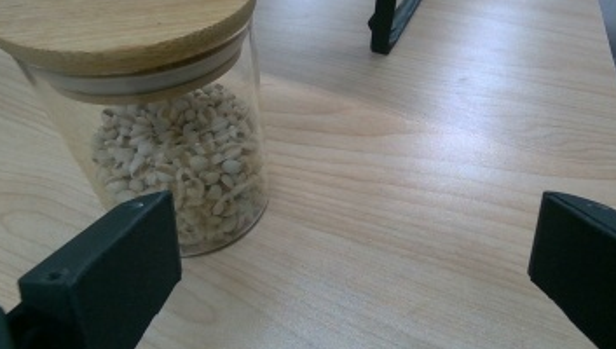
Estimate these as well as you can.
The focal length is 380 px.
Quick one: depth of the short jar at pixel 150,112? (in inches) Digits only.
4.0
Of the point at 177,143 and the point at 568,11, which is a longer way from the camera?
point at 568,11
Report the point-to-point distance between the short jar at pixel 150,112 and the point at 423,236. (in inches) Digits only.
4.4
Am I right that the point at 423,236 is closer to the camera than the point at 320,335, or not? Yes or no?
No
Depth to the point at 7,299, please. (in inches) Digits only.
5.4
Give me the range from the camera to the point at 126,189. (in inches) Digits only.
4.8
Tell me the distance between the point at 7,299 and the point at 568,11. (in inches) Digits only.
15.6
